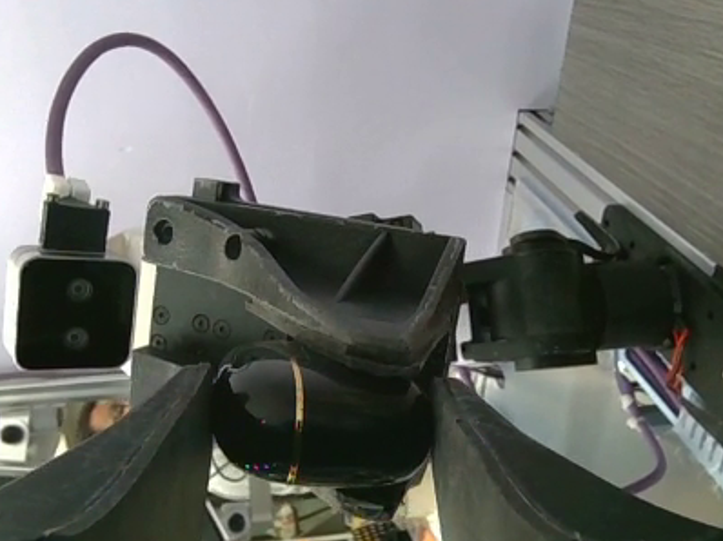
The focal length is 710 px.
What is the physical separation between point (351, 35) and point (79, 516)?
25.89 inches

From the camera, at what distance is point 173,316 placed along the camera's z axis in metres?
0.24

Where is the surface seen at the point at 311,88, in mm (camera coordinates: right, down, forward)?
(-49, -177, 697)

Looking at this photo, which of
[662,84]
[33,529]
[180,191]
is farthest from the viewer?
[180,191]

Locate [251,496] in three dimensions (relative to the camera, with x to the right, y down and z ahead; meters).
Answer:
(-0.138, 0.283, 0.875)

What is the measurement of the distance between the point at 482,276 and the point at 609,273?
0.293ft

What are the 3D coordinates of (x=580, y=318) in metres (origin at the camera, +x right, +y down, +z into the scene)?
(0.137, 0.030, 0.449)

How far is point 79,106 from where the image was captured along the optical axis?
2.164ft

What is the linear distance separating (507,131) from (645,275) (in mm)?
316

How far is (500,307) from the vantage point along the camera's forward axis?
459 millimetres

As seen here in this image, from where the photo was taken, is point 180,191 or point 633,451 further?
point 180,191

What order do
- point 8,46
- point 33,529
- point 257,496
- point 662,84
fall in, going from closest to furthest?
point 33,529
point 662,84
point 8,46
point 257,496

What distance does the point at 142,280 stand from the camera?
25.9cm

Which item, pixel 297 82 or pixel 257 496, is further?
pixel 257 496

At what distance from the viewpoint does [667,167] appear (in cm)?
51.1

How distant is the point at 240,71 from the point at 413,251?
20.38 inches

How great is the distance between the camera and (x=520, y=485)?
0.08m

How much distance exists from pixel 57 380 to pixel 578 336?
22.79 inches

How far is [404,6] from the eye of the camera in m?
0.68

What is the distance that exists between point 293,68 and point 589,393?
0.41m

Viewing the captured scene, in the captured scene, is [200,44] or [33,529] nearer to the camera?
[33,529]

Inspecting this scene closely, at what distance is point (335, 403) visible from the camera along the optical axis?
0.13m

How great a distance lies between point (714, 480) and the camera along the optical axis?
0.47 meters
